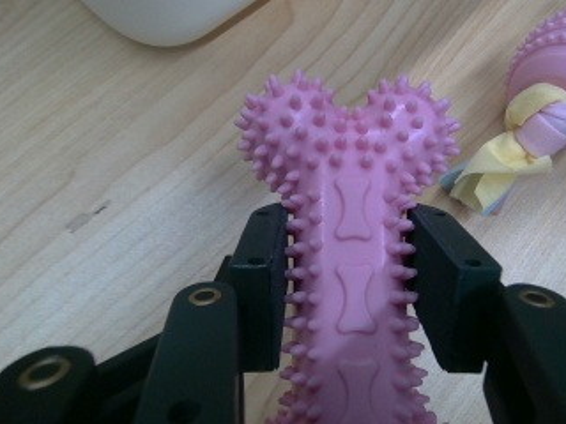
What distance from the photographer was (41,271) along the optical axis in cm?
16.0

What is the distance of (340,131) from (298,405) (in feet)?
0.191

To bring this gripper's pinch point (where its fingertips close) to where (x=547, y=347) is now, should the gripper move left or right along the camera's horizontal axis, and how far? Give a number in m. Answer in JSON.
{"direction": "right", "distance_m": 0.021}

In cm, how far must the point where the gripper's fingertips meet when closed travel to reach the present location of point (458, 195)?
7.2

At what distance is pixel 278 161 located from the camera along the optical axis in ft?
0.296

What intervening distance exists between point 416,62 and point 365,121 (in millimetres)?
120

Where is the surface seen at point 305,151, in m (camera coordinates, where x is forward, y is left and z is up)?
(0.087, -0.005, 0.014)

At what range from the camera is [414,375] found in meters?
0.075

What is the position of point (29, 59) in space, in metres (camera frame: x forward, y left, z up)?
(0.187, 0.118, 0.072)

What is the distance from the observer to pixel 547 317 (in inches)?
2.39

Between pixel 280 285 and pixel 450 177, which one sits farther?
pixel 450 177

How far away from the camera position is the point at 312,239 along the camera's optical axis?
8.3 cm

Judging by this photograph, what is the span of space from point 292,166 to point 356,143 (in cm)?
1.6

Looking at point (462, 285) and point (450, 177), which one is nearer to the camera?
point (462, 285)

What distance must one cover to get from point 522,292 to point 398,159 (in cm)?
3.7

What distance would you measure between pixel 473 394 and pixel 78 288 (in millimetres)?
161

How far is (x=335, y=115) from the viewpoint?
8.9cm

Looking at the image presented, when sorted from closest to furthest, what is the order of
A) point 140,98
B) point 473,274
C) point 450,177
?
point 473,274 < point 450,177 < point 140,98

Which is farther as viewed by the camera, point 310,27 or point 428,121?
point 310,27

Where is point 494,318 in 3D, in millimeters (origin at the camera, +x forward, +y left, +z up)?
(70, -40, -20)

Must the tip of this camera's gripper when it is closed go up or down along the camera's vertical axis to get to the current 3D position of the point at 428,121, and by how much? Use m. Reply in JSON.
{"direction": "up", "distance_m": 0.029}

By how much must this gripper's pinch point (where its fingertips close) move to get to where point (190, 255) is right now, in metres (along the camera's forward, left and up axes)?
(0.049, 0.056, -0.010)

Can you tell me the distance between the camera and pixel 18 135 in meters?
0.177

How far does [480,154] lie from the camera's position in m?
0.142

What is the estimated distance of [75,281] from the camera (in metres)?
0.159

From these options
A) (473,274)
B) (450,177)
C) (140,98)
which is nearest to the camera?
(473,274)
